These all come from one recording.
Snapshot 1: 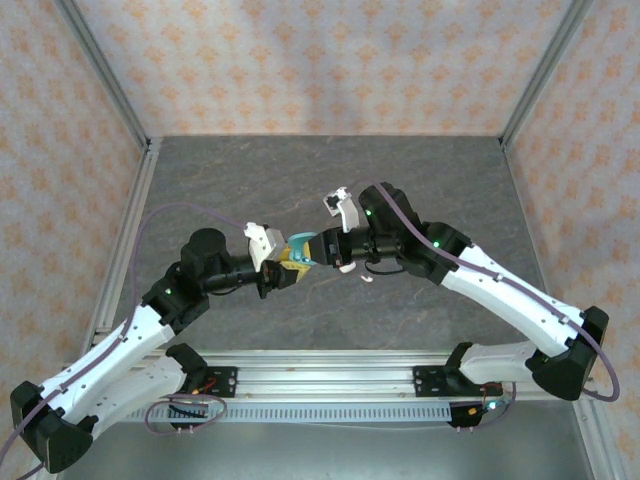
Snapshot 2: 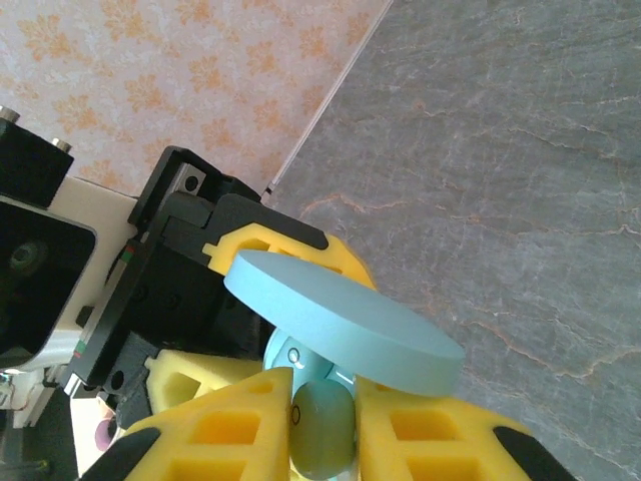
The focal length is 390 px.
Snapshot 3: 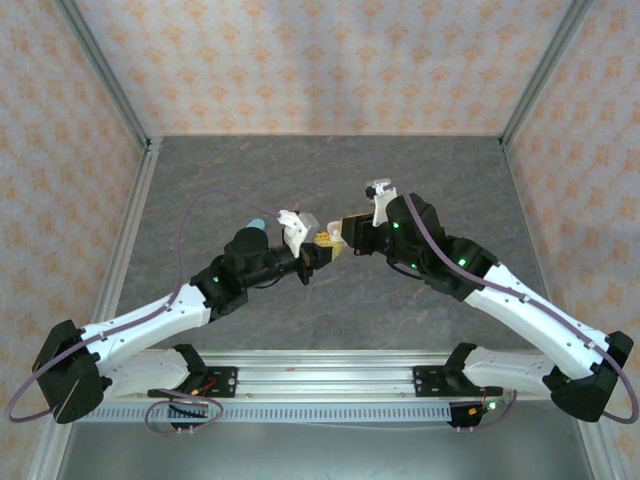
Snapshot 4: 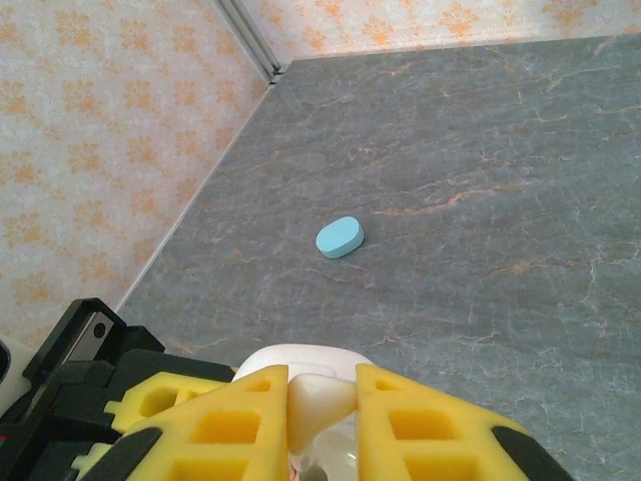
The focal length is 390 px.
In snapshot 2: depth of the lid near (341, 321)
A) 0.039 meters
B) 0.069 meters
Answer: B)
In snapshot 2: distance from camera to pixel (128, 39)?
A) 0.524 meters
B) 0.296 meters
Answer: A)
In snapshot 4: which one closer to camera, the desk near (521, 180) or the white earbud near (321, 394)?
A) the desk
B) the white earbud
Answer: B)
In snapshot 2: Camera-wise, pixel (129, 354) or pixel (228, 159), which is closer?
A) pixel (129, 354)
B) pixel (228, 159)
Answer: A)
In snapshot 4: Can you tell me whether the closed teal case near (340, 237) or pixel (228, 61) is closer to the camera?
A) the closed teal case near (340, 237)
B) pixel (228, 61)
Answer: A)
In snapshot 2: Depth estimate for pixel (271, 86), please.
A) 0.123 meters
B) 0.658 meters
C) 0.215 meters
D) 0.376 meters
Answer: B)
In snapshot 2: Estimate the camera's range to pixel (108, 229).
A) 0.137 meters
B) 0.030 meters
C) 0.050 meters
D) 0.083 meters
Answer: A)
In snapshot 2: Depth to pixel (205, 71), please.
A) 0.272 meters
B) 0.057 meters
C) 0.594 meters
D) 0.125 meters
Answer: C)
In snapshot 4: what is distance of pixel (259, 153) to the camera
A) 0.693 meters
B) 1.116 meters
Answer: A)
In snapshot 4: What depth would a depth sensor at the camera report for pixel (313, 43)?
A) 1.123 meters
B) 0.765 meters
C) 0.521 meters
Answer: B)
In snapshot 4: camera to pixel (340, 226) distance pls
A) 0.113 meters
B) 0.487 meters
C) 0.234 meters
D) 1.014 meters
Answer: B)
